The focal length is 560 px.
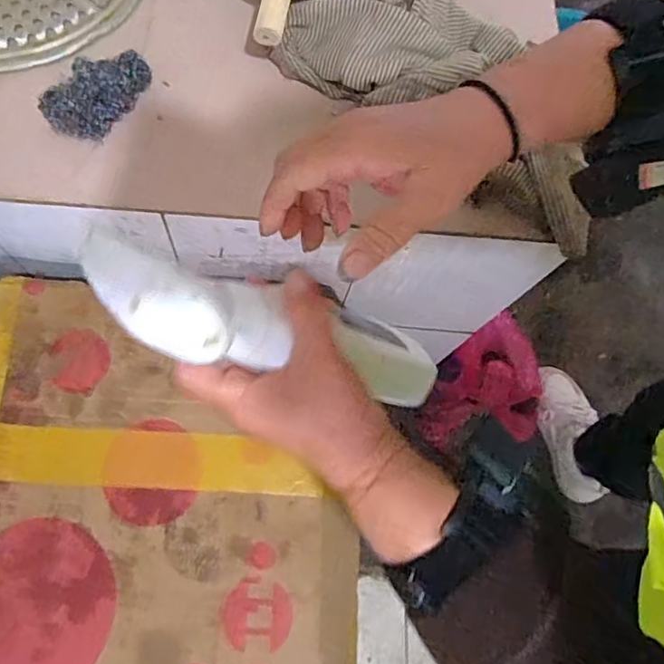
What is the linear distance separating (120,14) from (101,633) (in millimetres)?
611

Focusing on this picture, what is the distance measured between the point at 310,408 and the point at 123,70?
39.2 cm

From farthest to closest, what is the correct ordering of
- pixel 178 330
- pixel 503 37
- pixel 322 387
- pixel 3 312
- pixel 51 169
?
pixel 3 312 > pixel 503 37 > pixel 51 169 > pixel 322 387 > pixel 178 330

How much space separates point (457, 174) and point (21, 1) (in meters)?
0.542

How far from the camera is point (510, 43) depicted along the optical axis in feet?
1.769

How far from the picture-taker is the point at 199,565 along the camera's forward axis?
0.579m

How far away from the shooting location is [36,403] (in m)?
0.590

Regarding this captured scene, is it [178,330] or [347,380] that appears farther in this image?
[347,380]

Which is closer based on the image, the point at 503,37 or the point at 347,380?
the point at 347,380

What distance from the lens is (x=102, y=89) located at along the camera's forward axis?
464 mm

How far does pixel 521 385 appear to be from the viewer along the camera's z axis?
1017 millimetres

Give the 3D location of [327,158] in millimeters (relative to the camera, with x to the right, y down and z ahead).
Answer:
(-3, -87, 268)

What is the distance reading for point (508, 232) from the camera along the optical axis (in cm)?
53.2

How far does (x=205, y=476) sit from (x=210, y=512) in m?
0.034

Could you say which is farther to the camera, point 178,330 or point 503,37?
point 503,37

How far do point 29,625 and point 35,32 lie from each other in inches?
22.94

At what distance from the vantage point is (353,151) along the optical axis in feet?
0.869

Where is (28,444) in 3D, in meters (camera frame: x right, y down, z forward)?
(-0.317, 0.113, 0.580)

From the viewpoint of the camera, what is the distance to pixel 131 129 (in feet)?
1.697

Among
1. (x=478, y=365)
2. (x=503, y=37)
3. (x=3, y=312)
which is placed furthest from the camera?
(x=478, y=365)

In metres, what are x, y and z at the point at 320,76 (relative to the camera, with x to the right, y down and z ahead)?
(-0.012, -0.255, 0.523)

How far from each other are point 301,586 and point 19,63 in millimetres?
592

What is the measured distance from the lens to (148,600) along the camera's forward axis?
1.850 feet
